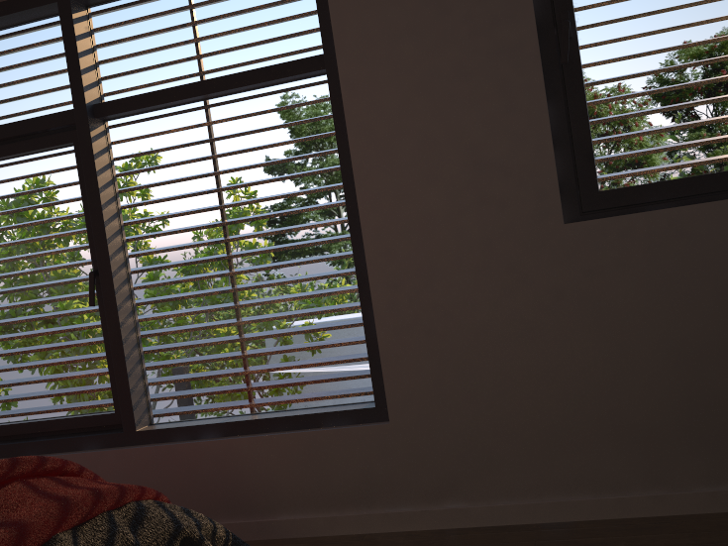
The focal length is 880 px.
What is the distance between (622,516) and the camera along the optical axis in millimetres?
3123

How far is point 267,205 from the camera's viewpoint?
11.8 ft

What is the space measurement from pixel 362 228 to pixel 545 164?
71cm

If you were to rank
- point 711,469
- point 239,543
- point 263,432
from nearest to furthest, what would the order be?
1. point 239,543
2. point 711,469
3. point 263,432

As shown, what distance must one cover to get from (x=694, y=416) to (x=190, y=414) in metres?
1.99

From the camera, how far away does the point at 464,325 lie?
3.24 metres

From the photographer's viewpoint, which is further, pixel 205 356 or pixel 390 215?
pixel 205 356

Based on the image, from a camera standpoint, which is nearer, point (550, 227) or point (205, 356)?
point (550, 227)

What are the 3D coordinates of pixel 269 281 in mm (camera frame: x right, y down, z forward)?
(-388, 37, 3598)

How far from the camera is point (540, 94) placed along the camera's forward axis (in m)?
3.14

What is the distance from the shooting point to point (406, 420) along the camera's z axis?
10.8 feet

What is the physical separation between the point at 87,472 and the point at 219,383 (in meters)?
0.97

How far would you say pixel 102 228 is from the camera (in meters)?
3.63

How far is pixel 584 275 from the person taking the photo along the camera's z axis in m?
3.13

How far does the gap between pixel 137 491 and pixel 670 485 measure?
1821mm

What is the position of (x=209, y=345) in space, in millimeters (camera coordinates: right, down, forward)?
(-652, 305, 3676)

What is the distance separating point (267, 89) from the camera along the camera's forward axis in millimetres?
3565

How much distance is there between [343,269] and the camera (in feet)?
11.6

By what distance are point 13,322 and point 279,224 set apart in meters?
1.35

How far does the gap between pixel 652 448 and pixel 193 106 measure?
223 cm

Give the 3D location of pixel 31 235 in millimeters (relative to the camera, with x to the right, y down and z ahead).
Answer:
(-1481, -167, 3859)

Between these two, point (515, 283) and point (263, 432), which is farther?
point (263, 432)

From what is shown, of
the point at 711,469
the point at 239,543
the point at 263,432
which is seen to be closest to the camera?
the point at 239,543
